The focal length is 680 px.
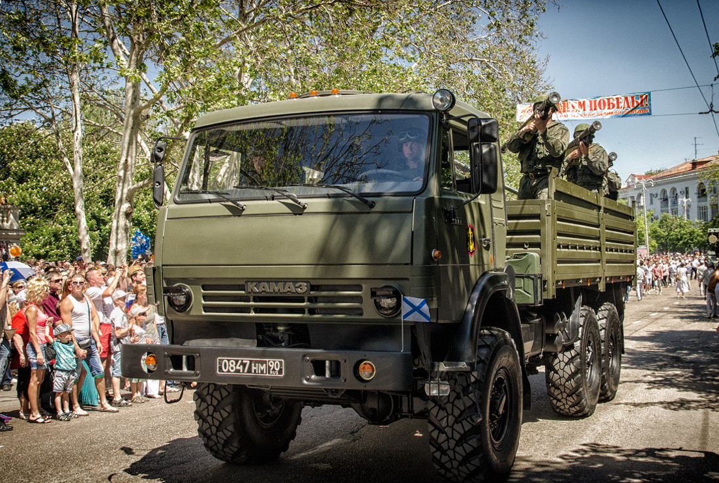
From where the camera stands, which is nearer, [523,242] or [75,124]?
[523,242]

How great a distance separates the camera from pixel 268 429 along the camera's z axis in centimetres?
574

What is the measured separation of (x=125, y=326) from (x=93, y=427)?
6.97 ft

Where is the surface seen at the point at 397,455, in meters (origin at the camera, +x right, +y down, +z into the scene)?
(0.34, 1.90, 6.02)

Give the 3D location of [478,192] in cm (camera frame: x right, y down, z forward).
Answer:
(82, -34, 467)

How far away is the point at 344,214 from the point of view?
4482mm

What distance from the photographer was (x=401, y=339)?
4.35m

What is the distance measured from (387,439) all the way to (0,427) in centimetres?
431

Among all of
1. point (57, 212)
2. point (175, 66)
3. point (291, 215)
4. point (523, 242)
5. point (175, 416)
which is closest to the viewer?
point (291, 215)

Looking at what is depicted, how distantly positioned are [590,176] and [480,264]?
534 centimetres

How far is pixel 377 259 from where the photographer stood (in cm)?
436

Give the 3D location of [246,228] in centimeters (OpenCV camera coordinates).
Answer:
(-78, -9, 470)

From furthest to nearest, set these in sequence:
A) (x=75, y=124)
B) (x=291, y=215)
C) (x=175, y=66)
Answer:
(x=75, y=124)
(x=175, y=66)
(x=291, y=215)

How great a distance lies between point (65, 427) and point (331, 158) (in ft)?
16.7

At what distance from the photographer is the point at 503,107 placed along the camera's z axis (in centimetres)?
2164

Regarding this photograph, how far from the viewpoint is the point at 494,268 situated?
5.40 metres

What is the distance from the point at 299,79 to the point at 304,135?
1329 cm

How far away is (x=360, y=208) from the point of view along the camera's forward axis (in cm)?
446

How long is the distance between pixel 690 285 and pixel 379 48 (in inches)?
1642

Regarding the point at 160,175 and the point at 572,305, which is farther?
the point at 572,305

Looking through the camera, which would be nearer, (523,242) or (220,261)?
(220,261)

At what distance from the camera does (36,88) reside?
18176mm

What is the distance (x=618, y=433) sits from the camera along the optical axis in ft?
21.8
